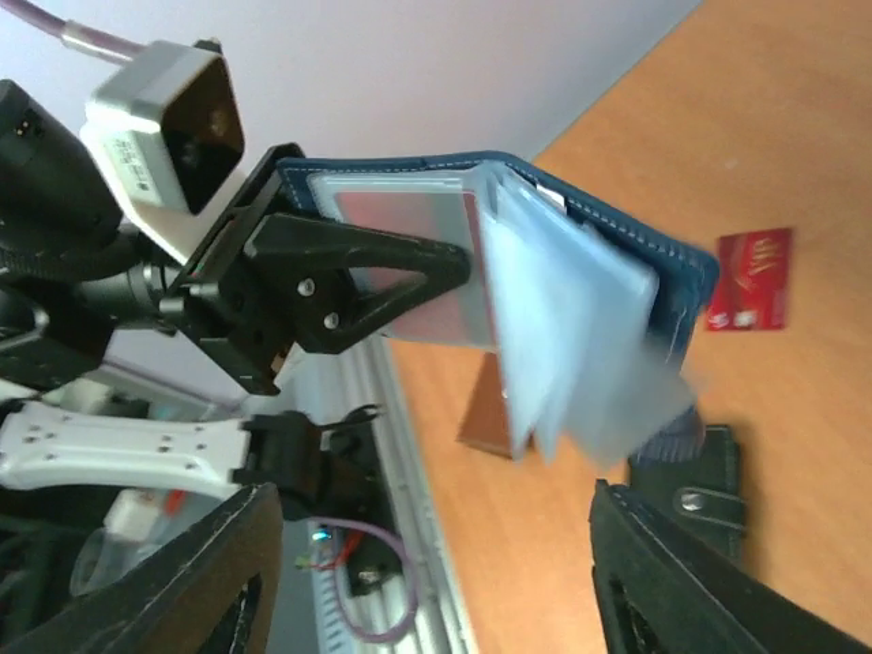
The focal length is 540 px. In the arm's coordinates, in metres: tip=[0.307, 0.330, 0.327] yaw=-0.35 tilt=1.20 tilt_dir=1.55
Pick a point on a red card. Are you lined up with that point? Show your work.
Red card: pixel (750, 303)
Where the gripper would land if it went straight down: (798, 648)
Gap right in the image: about 0.045 m (measured in the arm's xy plane; from this camera angle, the point appears left of the landing spot)
Gap up in the image: about 0.214 m
Image right, in the arm's axes = (cos(yaw), sin(yaw)) = (cos(-0.35), sin(-0.35)) = (0.939, -0.343)
Image up, in the arm's axes = (-sin(yaw), cos(yaw)) = (0.343, 0.939)
Move = gap right * image right + gap up * image up = 0.045 * (0.939, -0.343) + 0.214 * (0.343, 0.939) = (0.116, 0.186) m
Target = tip + move = (0.307, 0.330) + (0.116, 0.186) = (0.423, 0.516) m
Distance to move = sqrt(0.116^2 + 0.186^2) = 0.219 m
Lined up (within 0.02 m)? 0.219 >= 0.02, so no
